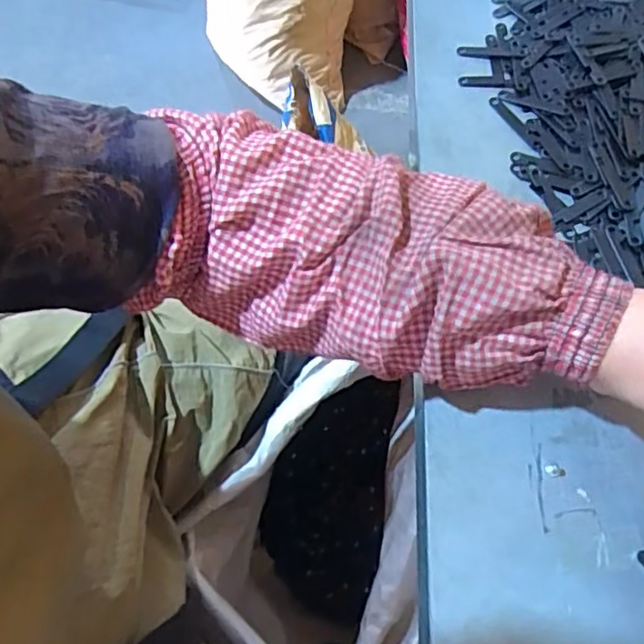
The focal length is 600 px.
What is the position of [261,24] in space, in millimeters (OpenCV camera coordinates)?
(-130, -639, 1220)

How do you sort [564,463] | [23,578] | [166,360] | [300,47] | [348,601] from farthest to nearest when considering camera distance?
[300,47] → [348,601] → [166,360] → [564,463] → [23,578]

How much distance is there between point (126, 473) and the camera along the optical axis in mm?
495

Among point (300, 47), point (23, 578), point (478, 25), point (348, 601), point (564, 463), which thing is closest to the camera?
point (23, 578)

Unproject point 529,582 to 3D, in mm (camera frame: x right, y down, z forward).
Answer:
(100, 123, 298)

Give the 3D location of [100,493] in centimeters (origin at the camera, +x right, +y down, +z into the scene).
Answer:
(-15.5, 11.8, 45.3)

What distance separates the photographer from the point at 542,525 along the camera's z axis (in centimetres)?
30.7

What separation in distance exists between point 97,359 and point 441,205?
0.349 metres

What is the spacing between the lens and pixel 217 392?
0.591 m

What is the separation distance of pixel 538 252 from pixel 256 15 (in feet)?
3.764

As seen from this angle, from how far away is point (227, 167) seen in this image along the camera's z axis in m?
0.298

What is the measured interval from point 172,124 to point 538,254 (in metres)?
0.200

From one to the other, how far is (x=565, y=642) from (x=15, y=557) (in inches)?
9.80

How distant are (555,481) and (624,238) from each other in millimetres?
155

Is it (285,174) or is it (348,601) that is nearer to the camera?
(285,174)

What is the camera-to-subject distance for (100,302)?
0.312 m

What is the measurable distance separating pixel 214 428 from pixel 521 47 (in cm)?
43.0

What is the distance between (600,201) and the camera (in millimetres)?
362

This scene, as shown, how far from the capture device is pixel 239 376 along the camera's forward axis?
23.41 inches

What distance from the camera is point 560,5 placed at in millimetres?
430

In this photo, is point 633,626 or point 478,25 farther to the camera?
point 478,25

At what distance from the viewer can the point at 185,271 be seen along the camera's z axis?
324 mm
